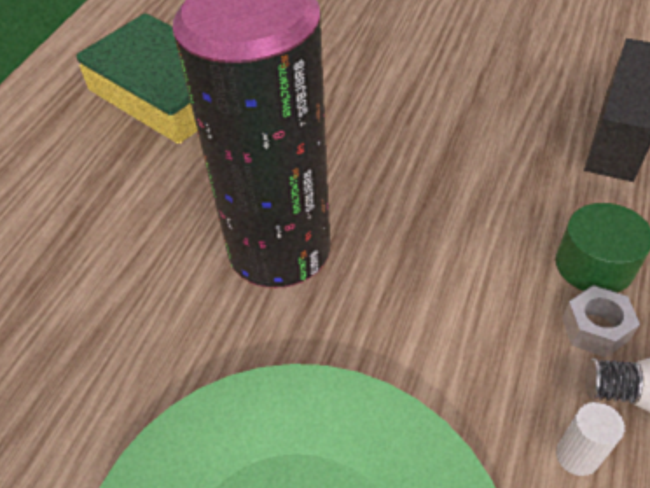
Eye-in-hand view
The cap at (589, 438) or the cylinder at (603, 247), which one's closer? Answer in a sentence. Of the cylinder at (603, 247) and the cap at (589, 438), the shallower in depth is the cap.
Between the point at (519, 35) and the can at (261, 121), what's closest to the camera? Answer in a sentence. In the depth comparison of the point at (519, 35) and the can at (261, 121), the closer one is the can at (261, 121).
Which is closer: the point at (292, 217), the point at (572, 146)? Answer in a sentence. Measured from the camera, the closer of the point at (292, 217) and the point at (572, 146) is the point at (292, 217).
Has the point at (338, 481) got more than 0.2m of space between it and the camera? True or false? true
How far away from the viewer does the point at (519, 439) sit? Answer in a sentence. The camera sees the point at (519, 439) at a depth of 0.266m.
